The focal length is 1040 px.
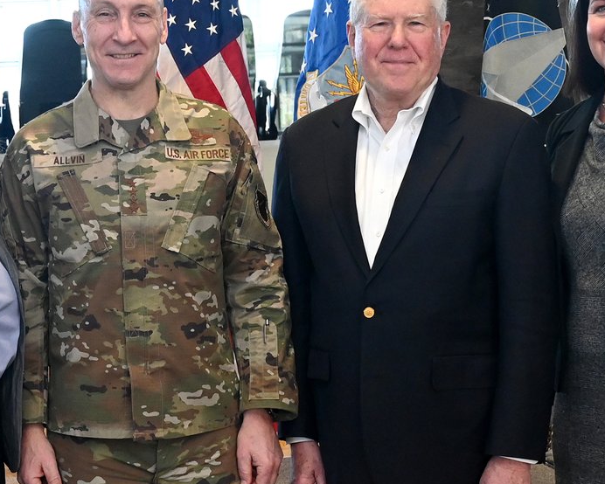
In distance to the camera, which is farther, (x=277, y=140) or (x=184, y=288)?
(x=277, y=140)

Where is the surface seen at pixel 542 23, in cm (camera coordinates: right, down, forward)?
(86, -79, 381)

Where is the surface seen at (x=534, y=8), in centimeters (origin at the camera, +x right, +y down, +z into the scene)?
(84, -84, 381)

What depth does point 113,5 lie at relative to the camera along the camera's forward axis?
1858mm

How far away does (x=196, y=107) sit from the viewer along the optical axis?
1991 mm

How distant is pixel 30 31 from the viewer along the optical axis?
6.28 m

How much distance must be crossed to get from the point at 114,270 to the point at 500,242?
70 cm

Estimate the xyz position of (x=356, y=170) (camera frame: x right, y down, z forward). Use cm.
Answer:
(10, -13, 194)

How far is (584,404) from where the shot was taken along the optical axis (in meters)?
1.94

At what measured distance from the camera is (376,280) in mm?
1854

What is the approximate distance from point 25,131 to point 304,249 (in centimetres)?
57

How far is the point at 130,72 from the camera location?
1.87 metres

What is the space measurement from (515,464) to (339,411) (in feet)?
1.08

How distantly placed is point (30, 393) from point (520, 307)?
90cm

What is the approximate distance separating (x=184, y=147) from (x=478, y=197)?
0.55 meters

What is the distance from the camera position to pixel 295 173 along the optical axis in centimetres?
198

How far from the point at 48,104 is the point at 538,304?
16.2 ft

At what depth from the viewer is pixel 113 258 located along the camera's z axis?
1.89 m

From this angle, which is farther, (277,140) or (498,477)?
(277,140)

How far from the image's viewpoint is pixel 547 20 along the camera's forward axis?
382 centimetres
